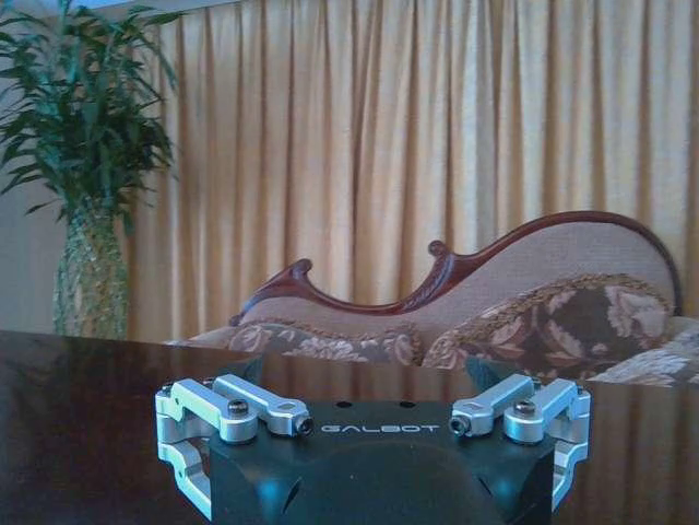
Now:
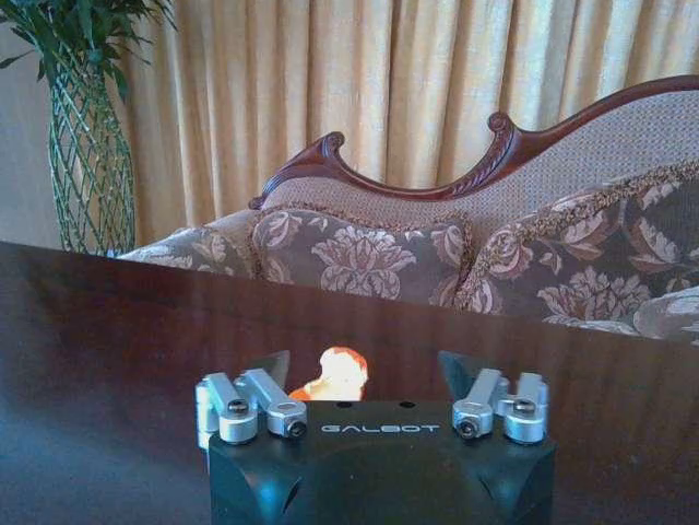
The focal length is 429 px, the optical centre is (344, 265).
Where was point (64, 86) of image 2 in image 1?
[79, 226]
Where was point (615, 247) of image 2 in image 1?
[533, 346]
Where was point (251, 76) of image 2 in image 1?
[238, 215]
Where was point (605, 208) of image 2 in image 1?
[522, 314]
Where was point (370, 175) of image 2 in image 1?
[339, 295]
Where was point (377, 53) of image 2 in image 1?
[342, 196]
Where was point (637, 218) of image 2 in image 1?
[547, 321]
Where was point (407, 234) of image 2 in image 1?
[363, 343]
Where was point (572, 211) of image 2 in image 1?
[496, 317]
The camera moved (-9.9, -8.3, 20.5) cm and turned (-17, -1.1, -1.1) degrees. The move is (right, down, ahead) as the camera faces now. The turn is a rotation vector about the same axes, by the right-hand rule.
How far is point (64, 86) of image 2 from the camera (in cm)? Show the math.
In image 1: (79, 226)
Lens distortion: small
With the camera's turn undone = (79, 226) rotated by (17, 1.1, 1.1) degrees = (73, 86)
Disparity in x = 73 − 64 = 9 px, too small to triangulate
Estimated depth ≈ 160.1 cm
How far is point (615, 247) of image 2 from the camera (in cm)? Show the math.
In image 1: (533, 346)
Lens distortion: small
With the camera's turn undone = (533, 346) rotated by (17, 1.1, 1.1) degrees = (540, 221)
Disparity in x = 540 − 615 = -75 px
Pixels from centre = 540 − 344 = 196 px
Depth = (focal length × move right − pixels from centre × move ahead) ÷ disparity = (429 × (-9.9) − 196 × 20.5) ÷ (-75) = (-4247.1 − 4018) ÷ (-75) = -8265.1 ÷ (-75) = 110.2 cm
